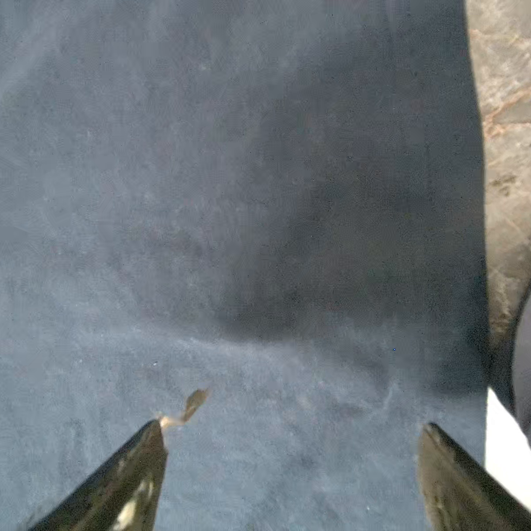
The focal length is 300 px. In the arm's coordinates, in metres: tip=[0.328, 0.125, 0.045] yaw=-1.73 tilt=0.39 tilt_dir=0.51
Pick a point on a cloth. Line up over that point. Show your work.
Cloth: pixel (185, 185)
Going straight down, the gripper lands at: (312, 377)
Gap right in the picture ~ -0.053 m
Gap up in the picture ~ 0.076 m
Picture right, in the arm's axes = (cos(yaw), sin(yaw)) = (cos(-1.73), sin(-1.73)) = (-0.159, -0.987)
Picture up, in the arm's axes = (-sin(yaw), cos(yaw)) = (0.987, -0.159)
Move = gap right * picture right + gap up * picture up = -0.053 * (-0.159, -0.987) + 0.076 * (0.987, -0.159) = (0.083, 0.040) m
Target = tip + move = (0.328, 0.125) + (0.083, 0.040) = (0.411, 0.165) m
Length of the move = sqrt(0.083**2 + 0.040**2) = 0.092 m
Lined up before moving (within 0.02 m)? 0.092 >= 0.02, so no
